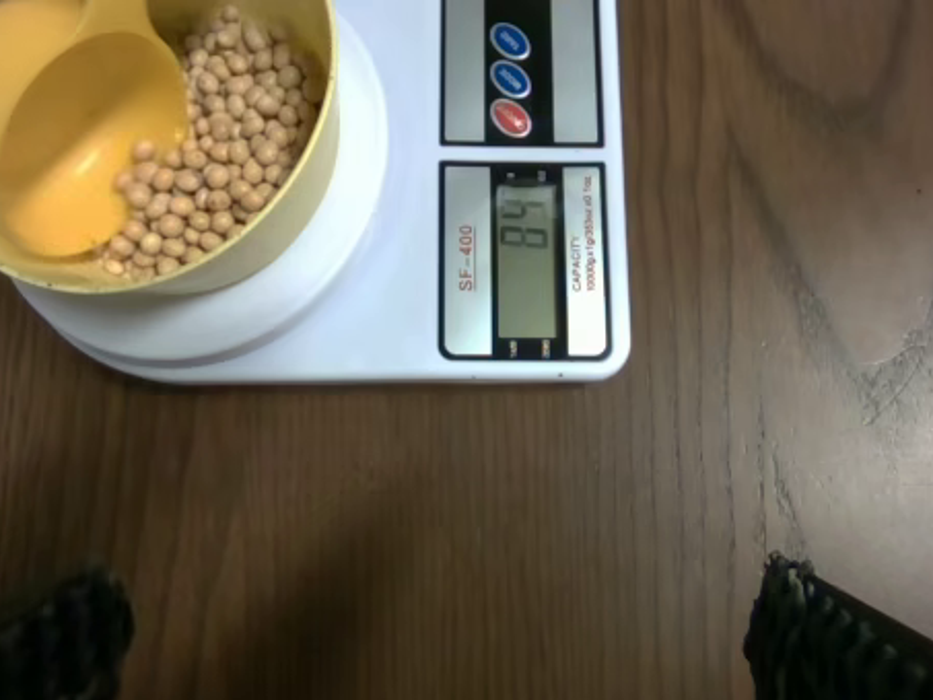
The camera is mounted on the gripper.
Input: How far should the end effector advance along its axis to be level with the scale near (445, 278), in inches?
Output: 5.4 in or so.
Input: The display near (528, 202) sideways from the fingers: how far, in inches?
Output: 1.1 in right, more or less.
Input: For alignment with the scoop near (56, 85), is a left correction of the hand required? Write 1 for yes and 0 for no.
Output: 1
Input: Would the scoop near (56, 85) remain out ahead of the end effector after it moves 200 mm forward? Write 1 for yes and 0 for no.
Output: 0
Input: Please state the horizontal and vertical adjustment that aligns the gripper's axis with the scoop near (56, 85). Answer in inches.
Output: It's 4.6 in left and 2.4 in up.
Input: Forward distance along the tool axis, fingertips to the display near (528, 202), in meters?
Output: About 0.152 m.
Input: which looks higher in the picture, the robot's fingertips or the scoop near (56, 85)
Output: The scoop near (56, 85) is higher in the picture.
